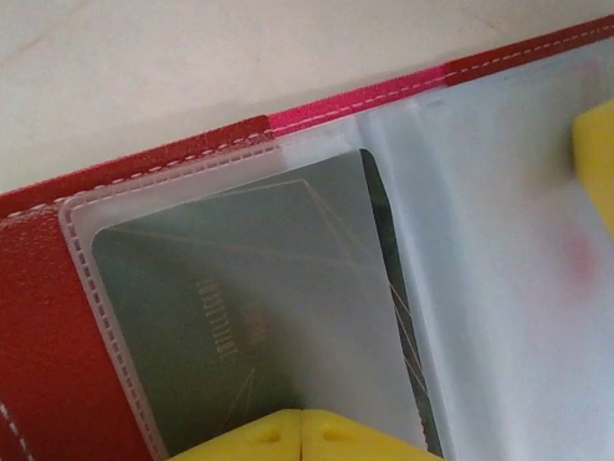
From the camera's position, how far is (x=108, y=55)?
8.0 centimetres

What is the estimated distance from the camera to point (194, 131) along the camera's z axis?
0.283ft

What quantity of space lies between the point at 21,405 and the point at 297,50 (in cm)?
7.8

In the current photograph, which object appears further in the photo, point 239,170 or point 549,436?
point 549,436

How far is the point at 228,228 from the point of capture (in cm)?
8.7

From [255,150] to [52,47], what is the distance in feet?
0.119

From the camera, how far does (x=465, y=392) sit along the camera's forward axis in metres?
0.110

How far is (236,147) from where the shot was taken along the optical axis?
8.8 cm

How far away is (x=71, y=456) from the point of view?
7.8 centimetres

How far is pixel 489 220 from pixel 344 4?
5.5 cm

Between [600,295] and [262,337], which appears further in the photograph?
[600,295]

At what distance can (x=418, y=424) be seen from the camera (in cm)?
10.6

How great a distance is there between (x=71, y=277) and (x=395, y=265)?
0.061 m

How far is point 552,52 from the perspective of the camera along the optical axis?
0.117m

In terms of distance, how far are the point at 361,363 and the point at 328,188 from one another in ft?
0.118

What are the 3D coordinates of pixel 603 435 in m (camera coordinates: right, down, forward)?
(0.076, 0.052, 0.123)

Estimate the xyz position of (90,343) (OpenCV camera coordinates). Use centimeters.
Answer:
(-3.6, 1.9, 7.9)

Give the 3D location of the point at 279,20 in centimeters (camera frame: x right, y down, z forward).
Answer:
(-0.5, -3.9, 9.2)

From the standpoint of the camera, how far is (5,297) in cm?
7.4

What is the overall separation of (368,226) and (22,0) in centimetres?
7.0

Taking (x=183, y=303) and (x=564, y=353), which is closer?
(x=183, y=303)
